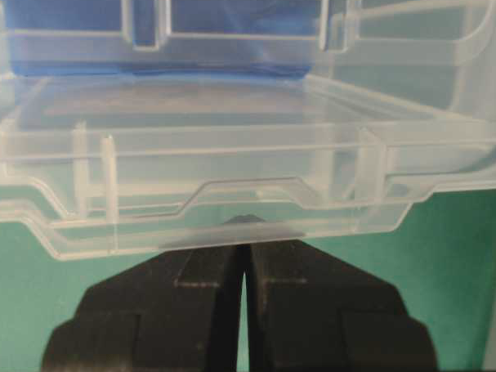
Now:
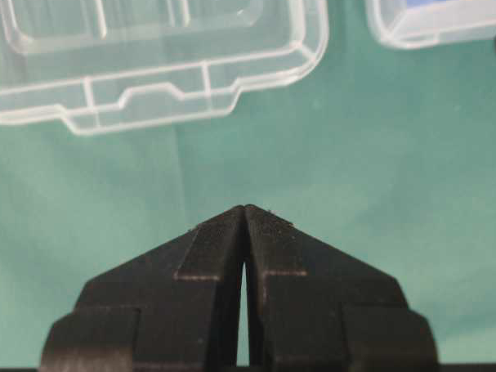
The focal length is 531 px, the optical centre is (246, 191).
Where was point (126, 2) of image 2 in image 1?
out of view
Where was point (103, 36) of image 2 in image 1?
out of view
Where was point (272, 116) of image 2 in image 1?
out of view
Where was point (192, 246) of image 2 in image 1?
on the gripper
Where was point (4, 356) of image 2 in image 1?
out of view
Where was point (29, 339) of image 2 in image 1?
out of view
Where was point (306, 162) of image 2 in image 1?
out of view
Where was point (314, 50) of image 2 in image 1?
out of view
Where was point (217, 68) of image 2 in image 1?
out of view
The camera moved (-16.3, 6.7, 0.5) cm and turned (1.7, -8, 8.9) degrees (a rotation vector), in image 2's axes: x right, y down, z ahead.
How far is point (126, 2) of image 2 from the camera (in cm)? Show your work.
In image 1: out of view, so can't triangulate
Estimated depth: about 28.3 cm
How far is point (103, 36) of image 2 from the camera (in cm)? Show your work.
In image 1: out of view, so can't triangulate
Estimated depth: about 28.5 cm
